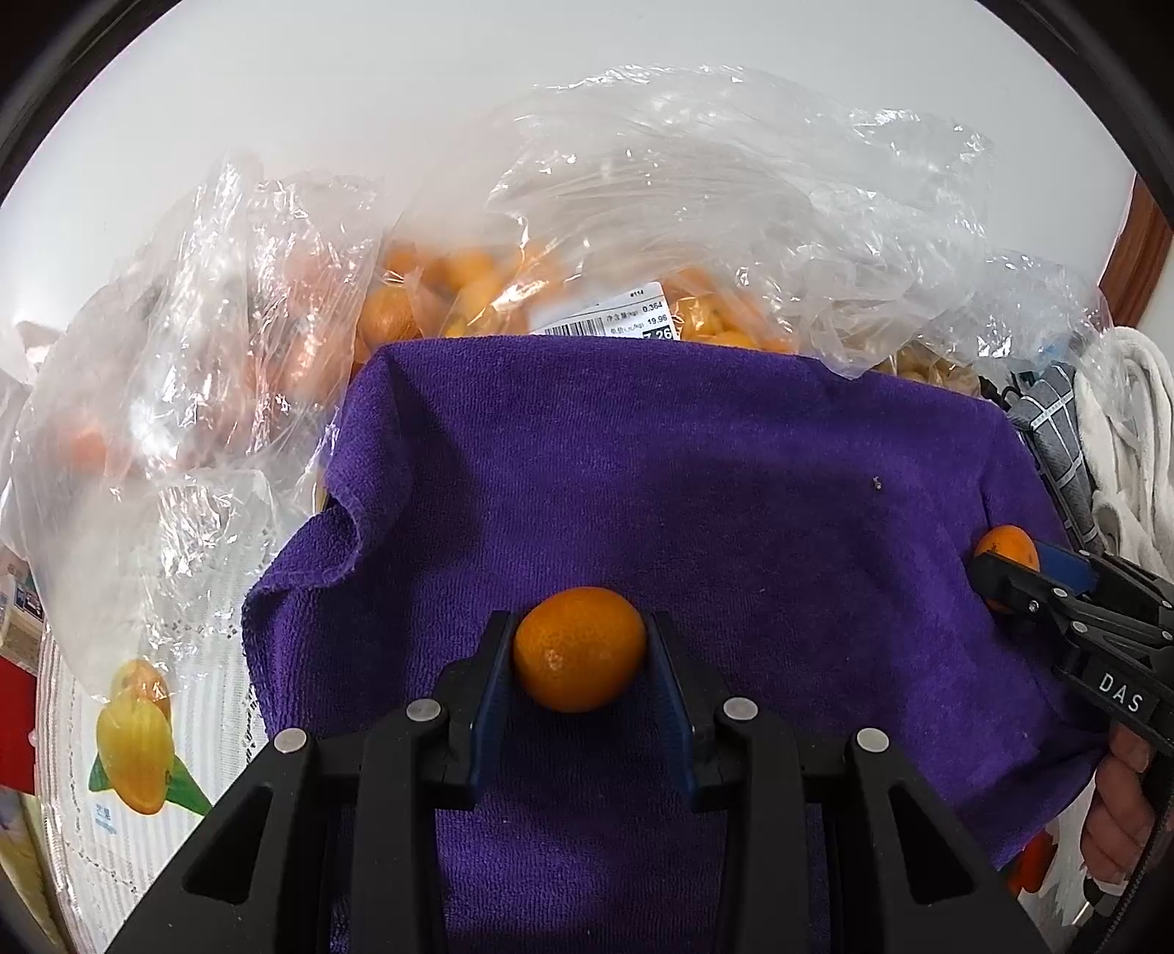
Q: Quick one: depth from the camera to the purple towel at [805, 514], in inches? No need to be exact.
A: Approximately 6 in.
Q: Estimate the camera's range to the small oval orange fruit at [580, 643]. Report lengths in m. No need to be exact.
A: It's about 0.10 m away.
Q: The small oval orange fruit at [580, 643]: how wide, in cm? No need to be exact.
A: The small oval orange fruit at [580, 643]: about 3 cm.
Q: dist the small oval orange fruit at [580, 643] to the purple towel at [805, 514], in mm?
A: Roughly 106 mm in a straight line.
